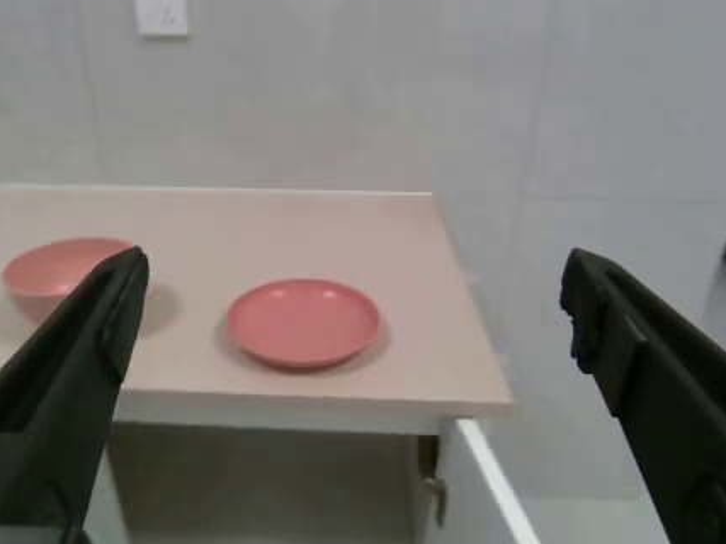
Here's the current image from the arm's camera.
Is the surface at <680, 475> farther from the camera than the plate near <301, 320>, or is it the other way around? the plate near <301, 320>
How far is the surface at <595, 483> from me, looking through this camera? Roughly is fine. ~141 cm
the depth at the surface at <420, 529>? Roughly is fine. ~68 cm
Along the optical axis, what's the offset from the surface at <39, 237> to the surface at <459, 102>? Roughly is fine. ~16 cm
